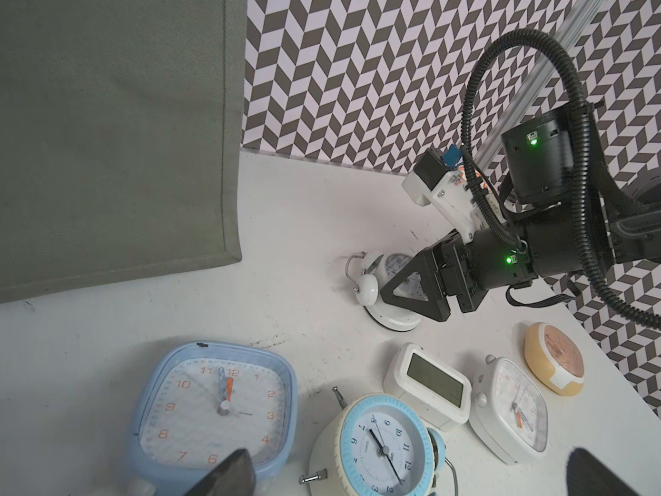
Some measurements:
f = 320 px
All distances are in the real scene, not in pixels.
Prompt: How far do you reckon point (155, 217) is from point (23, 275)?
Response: 3.5 inches

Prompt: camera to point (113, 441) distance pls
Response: 8.9 inches

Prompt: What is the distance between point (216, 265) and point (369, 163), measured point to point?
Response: 15.7 inches

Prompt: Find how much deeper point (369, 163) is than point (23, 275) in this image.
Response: 14.9 inches

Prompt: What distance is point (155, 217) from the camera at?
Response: 12.2 inches

